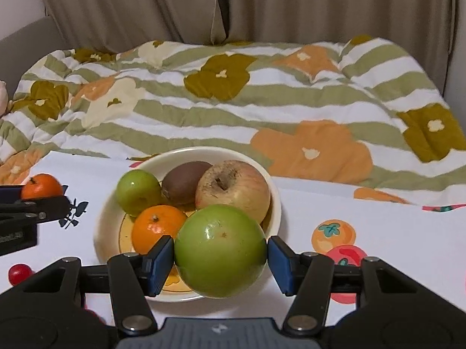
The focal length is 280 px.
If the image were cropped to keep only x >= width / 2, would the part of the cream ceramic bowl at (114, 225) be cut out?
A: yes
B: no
A
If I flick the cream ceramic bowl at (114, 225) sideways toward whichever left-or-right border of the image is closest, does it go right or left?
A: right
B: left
B
